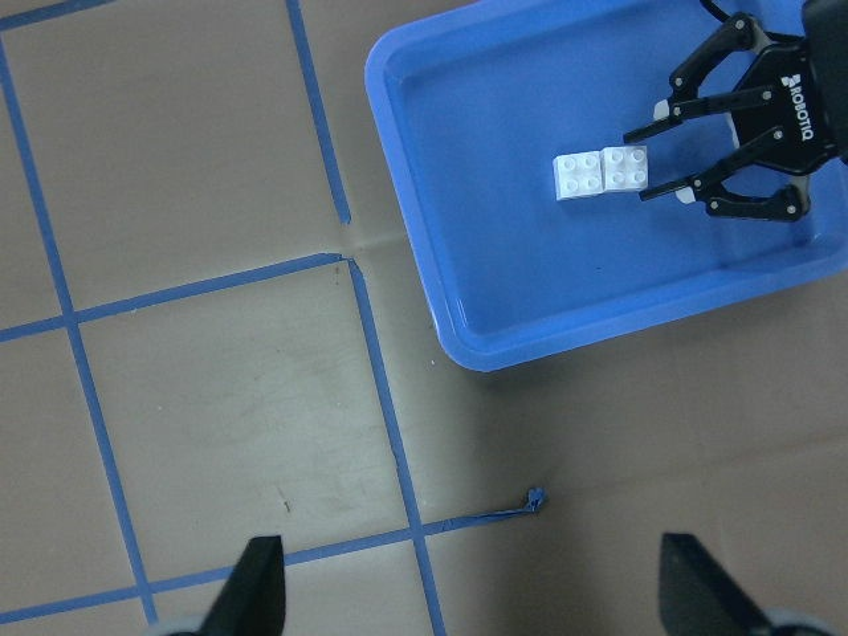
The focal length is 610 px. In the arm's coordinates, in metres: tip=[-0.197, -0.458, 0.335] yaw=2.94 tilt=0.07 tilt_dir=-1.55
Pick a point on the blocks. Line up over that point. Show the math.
Blocks: at (603, 172)
Going straight down, the gripper lands at: (453, 372)
Error right in the image ≈ 0.118 m
Error up in the image ≈ 0.155 m
Image right, in the arm's axes = (cos(yaw), sin(yaw)) = (cos(2.94), sin(2.94)) = (-0.980, 0.200)
Image up, in the arm's axes = (-sin(yaw), cos(yaw)) = (-0.200, -0.980)
Move = error right × image right + error up × image up = 0.118 × (-0.980, 0.200) + 0.155 × (-0.200, -0.980) = (-0.147, -0.128) m
Target = tip + move = (-0.197, -0.458) + (-0.147, -0.128) = (-0.344, -0.586) m
Distance to move = √((-0.147)² + (-0.128)²) = 0.195 m
Already lined up (within 0.02 m)? 0.195 ≥ 0.02, so no
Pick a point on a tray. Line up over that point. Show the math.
Tray: at (398, 133)
Going straight down, the gripper lands at: (453, 372)
Error right in the image ≈ -0.038 m
Error up in the image ≈ 0.185 m
Image right, in the arm's axes = (cos(yaw), sin(yaw)) = (cos(2.94), sin(2.94)) = (-0.980, 0.200)
Image up, in the arm's axes = (-sin(yaw), cos(yaw)) = (-0.200, -0.980)
Move = error right × image right + error up × image up = -0.038 × (-0.980, 0.200) + 0.185 × (-0.200, -0.980) = (0.000, -0.189) m
Target = tip + move = (-0.197, -0.458) + (0.000, -0.189) = (-0.197, -0.647) m
Distance to move = √(0.000² + (-0.189)²) = 0.189 m
Already lined up (within 0.02 m)? 0.189 ≥ 0.02, so no
